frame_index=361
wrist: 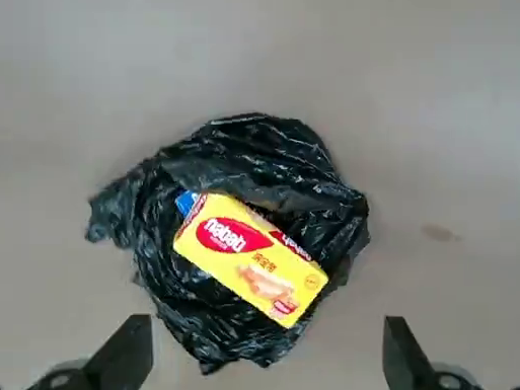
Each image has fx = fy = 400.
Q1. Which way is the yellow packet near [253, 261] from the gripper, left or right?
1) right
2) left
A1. 2

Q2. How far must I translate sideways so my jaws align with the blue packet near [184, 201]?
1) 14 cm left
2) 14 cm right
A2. 1

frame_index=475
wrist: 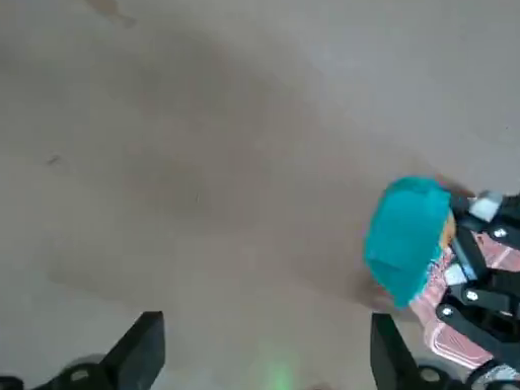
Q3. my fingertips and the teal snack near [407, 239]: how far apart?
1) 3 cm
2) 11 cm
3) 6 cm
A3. 2

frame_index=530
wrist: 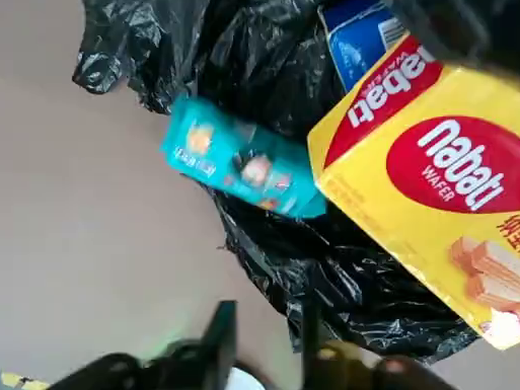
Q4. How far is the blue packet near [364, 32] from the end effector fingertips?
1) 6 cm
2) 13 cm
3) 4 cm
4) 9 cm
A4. 2

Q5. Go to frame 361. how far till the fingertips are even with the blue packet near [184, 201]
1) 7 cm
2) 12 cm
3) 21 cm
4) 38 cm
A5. 4

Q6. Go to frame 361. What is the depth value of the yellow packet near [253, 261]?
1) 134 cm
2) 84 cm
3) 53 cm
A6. 3

